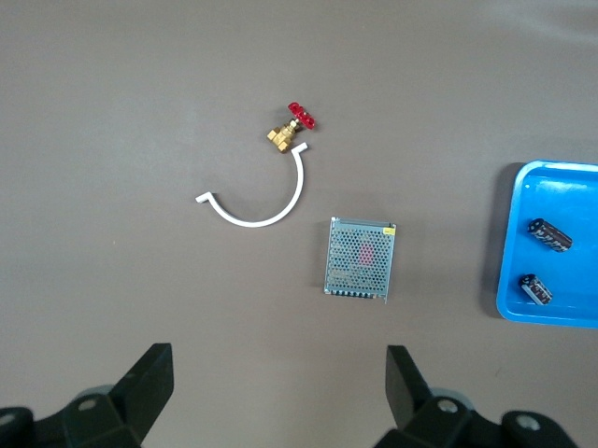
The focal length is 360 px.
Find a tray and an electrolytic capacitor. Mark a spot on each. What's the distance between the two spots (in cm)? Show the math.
Tray: pixel (557, 191), depth ≈ 59.3 cm
Electrolytic capacitor: pixel (538, 228), depth ≈ 57.6 cm
Gap across the image ≈ 7.4 cm
Depth gap = 59.3 - 57.6 = 1.7 cm
Total distance = sqrt(gap across the image^2 + depth gap^2) = sqrt(7.4^2 + 1.7^2) = 7.6 cm
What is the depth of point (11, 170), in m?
0.602
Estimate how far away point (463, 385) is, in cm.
63.7
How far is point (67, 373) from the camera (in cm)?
64.7
